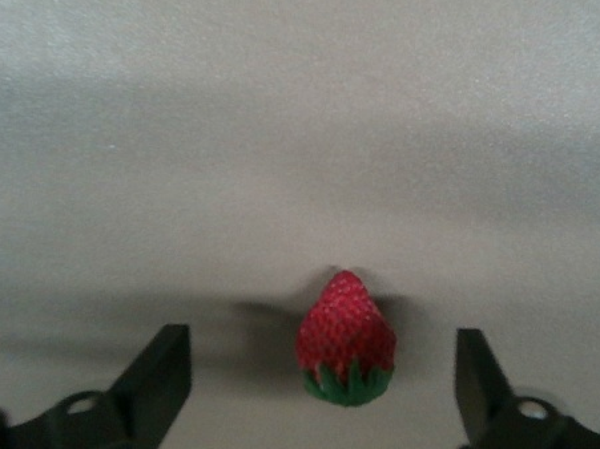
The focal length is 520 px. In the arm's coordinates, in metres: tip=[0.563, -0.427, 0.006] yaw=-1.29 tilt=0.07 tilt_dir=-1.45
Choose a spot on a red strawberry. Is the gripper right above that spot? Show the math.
Red strawberry: at (346, 340)
Spot straight below the gripper: (323, 362)
Offset right in the picture ≈ 0.008 m
Offset up in the picture ≈ 0.012 m
Picture right, in the arm's axes = (cos(yaw), sin(yaw)) = (cos(-1.29), sin(-1.29)) = (0.277, -0.961)
Picture up, in the arm's axes = (-sin(yaw), cos(yaw)) = (0.961, 0.277)
Move = offset right × picture right + offset up × picture up = 0.008 × (0.277, -0.961) + 0.012 × (0.961, 0.277) = (0.014, -0.004) m
New position = tip + move = (0.563, -0.427) + (0.014, -0.004) = (0.577, -0.431) m
Length of the move = √(0.014² + (-0.004)²) = 0.015 m
Lined up (within 0.02 m)? 0.015 < 0.02, so yes
